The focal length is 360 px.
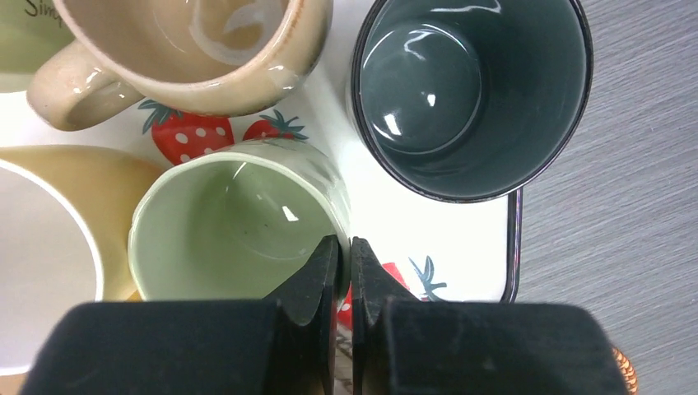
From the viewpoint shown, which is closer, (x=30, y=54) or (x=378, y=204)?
(x=30, y=54)

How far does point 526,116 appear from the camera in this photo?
0.162 metres

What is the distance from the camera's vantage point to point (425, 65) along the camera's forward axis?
0.660 ft

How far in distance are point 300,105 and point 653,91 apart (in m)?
0.223

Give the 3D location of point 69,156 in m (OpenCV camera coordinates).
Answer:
(-0.111, -0.016, 0.139)

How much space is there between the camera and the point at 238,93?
0.131 m

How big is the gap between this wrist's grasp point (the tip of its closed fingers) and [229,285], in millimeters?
62

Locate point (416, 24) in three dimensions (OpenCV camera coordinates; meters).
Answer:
(0.036, -0.095, 0.192)

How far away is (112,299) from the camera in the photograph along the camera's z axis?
128mm

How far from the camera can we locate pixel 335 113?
212 mm

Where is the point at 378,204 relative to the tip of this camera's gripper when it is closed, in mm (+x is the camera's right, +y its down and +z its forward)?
(22, -14, 78)

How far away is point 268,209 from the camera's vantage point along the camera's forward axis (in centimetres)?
20.3

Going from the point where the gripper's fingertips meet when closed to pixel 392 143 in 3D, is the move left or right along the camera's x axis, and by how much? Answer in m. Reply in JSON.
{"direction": "right", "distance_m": 0.029}

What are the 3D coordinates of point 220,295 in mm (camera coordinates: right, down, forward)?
(-59, 44, 162)

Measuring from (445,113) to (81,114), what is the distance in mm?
179

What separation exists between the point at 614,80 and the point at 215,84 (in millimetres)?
236

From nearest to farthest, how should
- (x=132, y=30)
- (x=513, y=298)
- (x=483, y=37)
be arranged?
(x=132, y=30) → (x=483, y=37) → (x=513, y=298)

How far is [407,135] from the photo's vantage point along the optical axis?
0.688 feet

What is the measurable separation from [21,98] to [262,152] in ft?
0.552

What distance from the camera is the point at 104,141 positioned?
0.208 meters

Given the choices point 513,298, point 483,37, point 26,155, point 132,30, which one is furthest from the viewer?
point 513,298

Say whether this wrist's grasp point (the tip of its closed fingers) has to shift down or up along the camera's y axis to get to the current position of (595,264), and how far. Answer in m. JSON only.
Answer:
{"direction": "down", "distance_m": 0.029}

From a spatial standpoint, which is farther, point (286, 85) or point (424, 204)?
point (424, 204)

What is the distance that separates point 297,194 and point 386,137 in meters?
0.061

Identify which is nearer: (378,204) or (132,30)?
(132,30)

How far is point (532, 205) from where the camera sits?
238 millimetres

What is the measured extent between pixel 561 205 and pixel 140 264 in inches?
9.72
